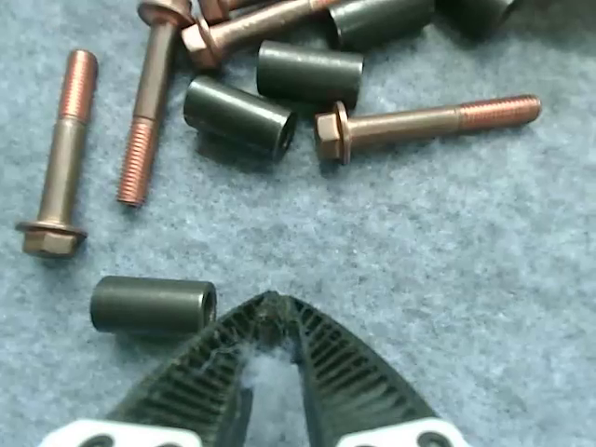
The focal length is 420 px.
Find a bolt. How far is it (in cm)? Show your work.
Position in the image: (342, 134)
Edges: (316, 134), (511, 126)
Span in pixels = sqrt((511 - 316)^2 + (134 - 126)^2) = 195 px
Actual span: about 6.7 cm
Depth = focal length * actual span / span in pixels = 420 * 6.7 / 195 = 14.4 cm
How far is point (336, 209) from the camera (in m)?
0.14
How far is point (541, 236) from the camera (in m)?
0.14
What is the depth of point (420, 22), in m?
0.14
